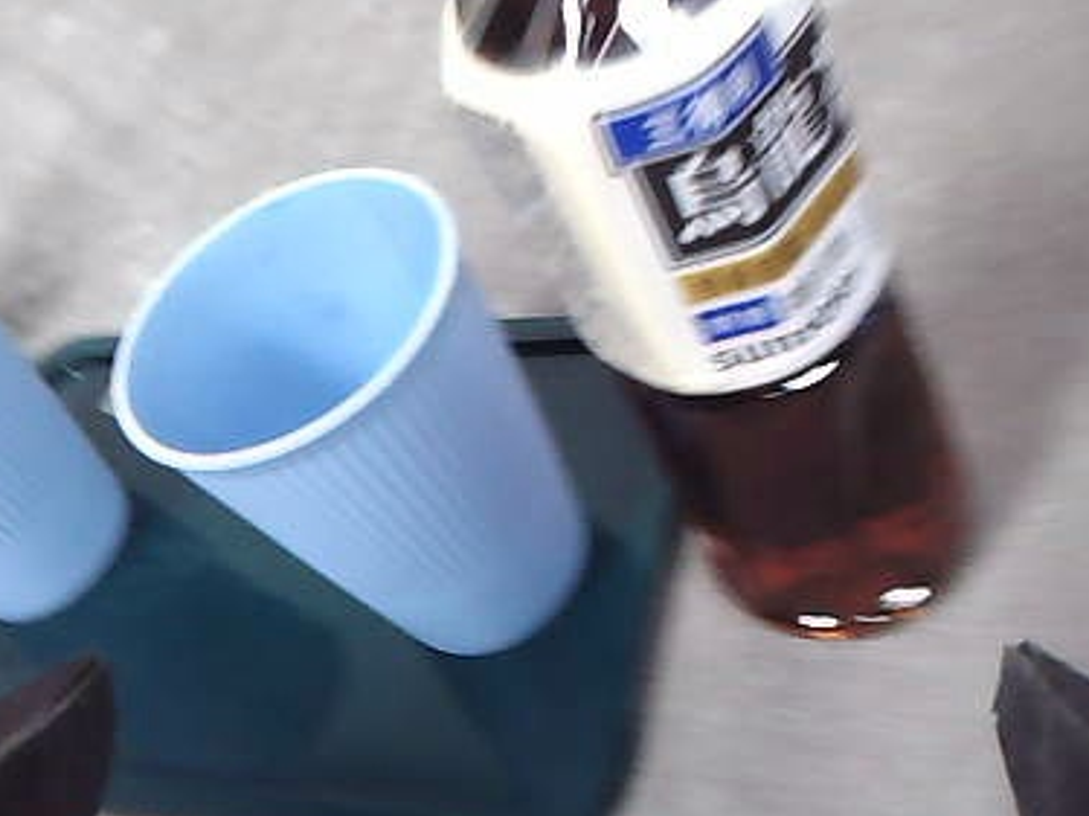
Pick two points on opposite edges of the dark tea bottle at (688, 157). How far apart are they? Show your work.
Physical size: about 5.3 cm
Edges: (520, 209), (844, 109)
Apparent size = sqrt((844 - 520)^2 + (209 - 109)^2) = 339 px
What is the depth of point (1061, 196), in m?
0.360
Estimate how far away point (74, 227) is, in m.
0.531
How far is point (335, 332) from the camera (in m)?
0.328
